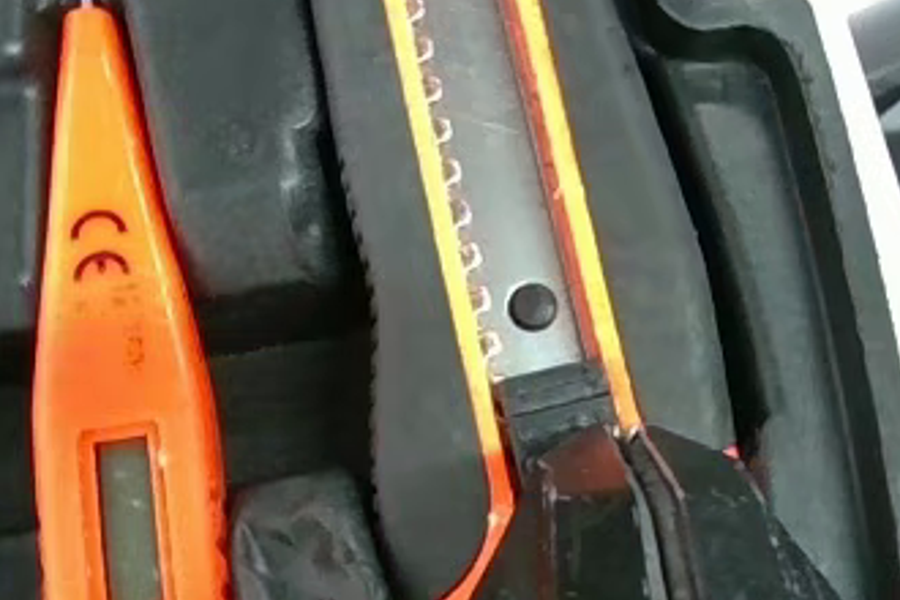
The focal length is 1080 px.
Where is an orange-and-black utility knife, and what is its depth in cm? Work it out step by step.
Pixel: (516, 203)
Opposite edges: (360, 239), (679, 197)
Apparent size = sqrt((679 - 360)**2 + (239 - 197)**2) = 322 px
Actual size ~ 3.3 cm
Depth = focal length * actual size / apparent size = 1080 * 3.3 / 322 = 11.1 cm
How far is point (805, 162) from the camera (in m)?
0.12
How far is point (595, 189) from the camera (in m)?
0.11
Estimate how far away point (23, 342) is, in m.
0.11
